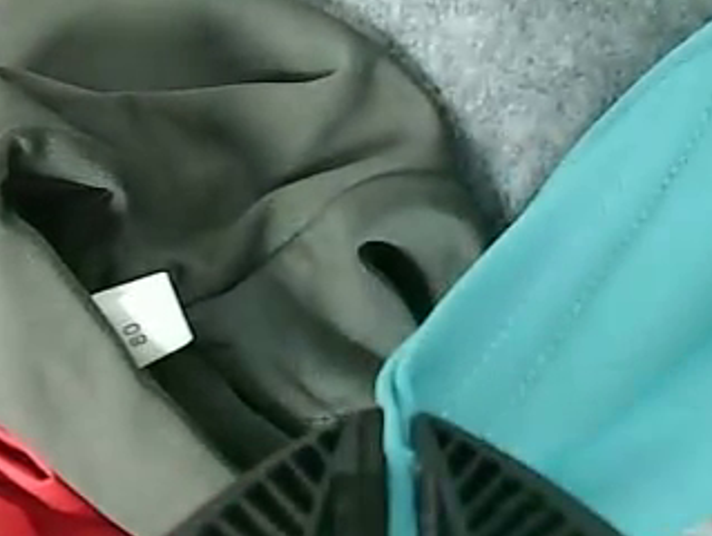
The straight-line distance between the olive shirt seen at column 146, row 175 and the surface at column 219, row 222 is 1.7 centimetres.
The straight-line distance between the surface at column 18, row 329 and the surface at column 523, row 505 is 10.3 centimetres.
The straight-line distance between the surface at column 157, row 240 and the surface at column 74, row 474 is 4.6 centimetres.
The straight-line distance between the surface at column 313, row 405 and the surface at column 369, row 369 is 1.3 centimetres.
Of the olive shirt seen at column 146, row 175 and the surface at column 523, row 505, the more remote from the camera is the olive shirt seen at column 146, row 175.
